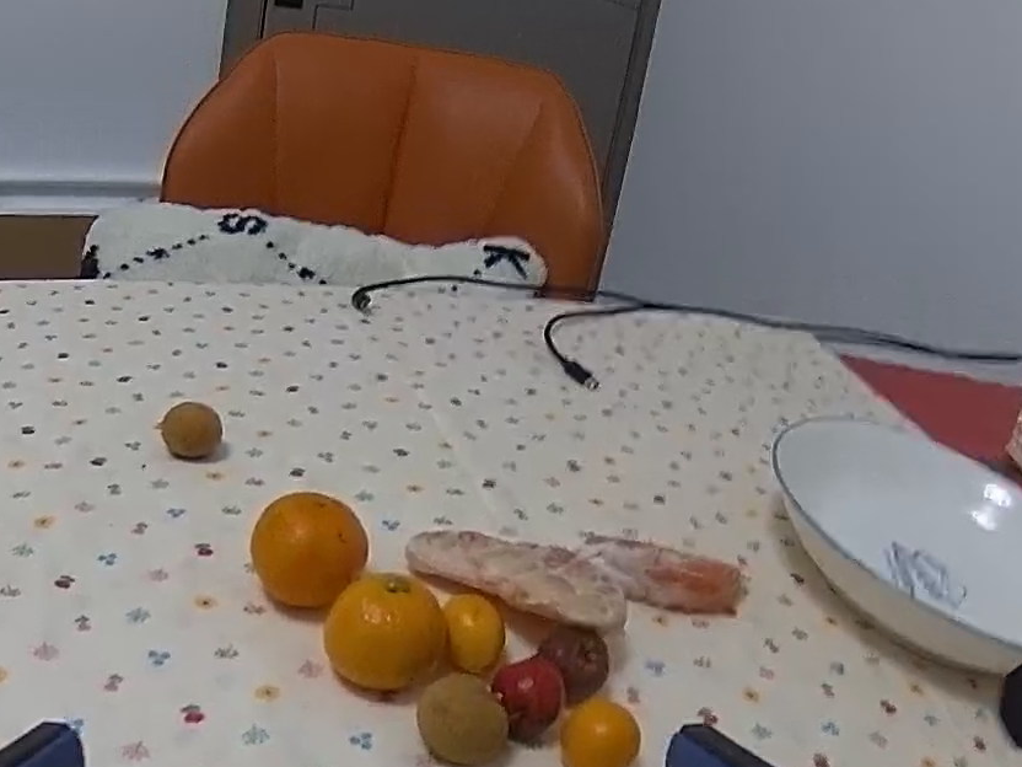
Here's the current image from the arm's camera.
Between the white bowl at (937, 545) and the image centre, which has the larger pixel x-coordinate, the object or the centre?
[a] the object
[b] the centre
[a] the object
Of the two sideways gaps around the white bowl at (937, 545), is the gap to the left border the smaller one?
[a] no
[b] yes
[a] no
